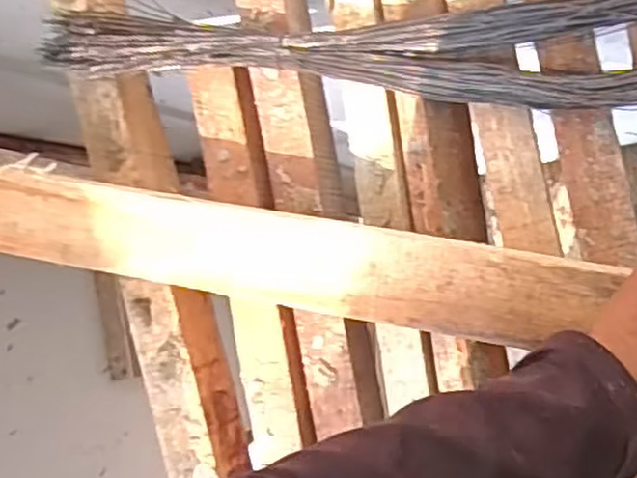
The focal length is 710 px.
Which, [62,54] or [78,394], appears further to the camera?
[78,394]

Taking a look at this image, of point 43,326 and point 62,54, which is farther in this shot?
point 43,326

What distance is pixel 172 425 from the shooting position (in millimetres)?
528

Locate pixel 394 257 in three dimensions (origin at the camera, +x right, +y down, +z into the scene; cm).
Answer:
(4.8, 1.1, 44.1)

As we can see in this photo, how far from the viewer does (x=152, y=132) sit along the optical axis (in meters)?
0.57

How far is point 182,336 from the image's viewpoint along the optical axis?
21.18 inches

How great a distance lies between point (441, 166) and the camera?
0.47 metres

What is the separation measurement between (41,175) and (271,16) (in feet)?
0.62

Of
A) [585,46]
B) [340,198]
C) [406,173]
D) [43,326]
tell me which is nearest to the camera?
[585,46]

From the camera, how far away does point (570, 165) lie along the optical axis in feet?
1.43

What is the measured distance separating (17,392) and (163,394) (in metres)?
0.65

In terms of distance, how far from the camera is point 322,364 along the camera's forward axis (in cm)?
50.0

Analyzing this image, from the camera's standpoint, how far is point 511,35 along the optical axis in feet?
1.39

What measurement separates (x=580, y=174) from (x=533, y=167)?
0.03 metres

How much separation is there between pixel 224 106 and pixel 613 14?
0.906 feet

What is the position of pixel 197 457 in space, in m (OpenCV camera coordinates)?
(-0.082, 0.154, 0.530)

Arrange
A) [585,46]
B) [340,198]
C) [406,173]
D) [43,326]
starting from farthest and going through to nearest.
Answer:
[43,326]
[340,198]
[406,173]
[585,46]

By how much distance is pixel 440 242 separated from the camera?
43.4 centimetres

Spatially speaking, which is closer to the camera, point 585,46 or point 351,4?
point 585,46

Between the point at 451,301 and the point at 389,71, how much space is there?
157mm

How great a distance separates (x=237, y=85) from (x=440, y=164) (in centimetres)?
15.9

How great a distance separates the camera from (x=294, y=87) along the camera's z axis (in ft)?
1.66

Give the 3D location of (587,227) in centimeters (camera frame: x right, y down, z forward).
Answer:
(17.2, -0.7, 43.4)
